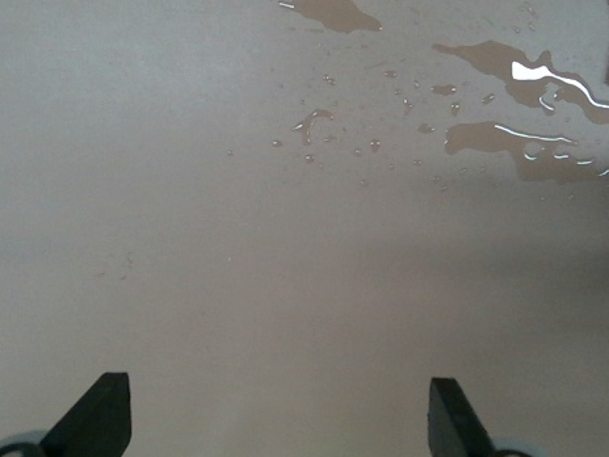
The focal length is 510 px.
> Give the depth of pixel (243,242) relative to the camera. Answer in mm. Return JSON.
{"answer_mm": 640}
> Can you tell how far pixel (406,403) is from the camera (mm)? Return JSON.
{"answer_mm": 684}
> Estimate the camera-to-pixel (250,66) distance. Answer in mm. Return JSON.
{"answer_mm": 589}
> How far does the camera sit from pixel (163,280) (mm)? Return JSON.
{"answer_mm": 656}
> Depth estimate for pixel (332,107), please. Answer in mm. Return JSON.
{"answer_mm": 596}
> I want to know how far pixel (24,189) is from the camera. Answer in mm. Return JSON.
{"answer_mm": 635}
